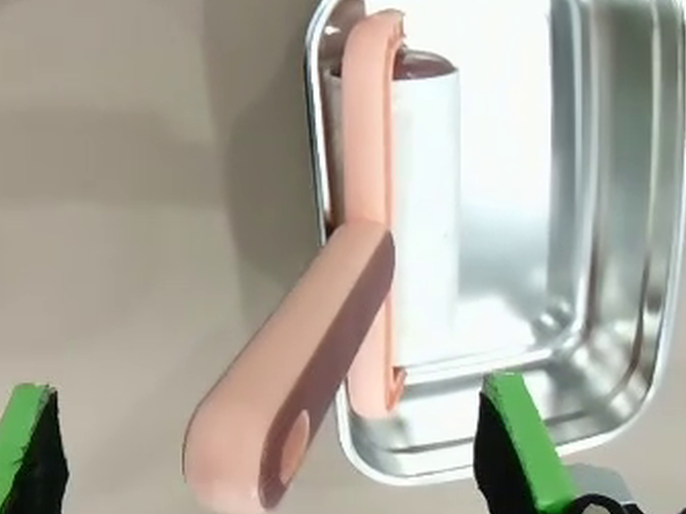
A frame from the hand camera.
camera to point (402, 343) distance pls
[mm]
approx. 251 mm
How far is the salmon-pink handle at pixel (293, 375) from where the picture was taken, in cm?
approx. 14.6 cm
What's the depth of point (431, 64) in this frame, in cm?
approx. 22.7 cm
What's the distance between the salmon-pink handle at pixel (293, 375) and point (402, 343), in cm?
approx. 10.9 cm
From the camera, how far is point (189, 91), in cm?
approx. 25.2 cm
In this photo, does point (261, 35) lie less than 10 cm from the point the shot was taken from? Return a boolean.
false
